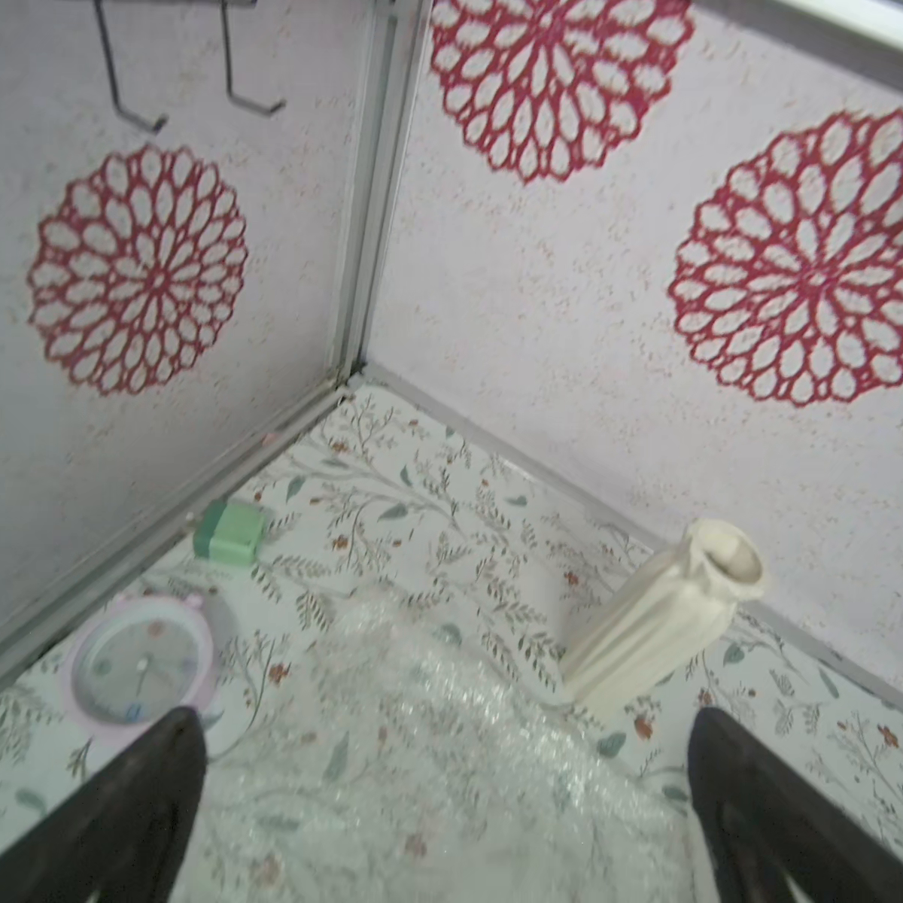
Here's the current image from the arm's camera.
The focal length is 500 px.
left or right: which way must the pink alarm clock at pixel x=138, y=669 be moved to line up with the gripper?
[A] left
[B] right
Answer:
B
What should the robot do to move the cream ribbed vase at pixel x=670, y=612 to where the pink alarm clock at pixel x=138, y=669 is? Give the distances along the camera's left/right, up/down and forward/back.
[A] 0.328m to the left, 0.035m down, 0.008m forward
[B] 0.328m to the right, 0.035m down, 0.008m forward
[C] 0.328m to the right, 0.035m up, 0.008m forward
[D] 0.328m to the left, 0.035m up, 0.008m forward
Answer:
A
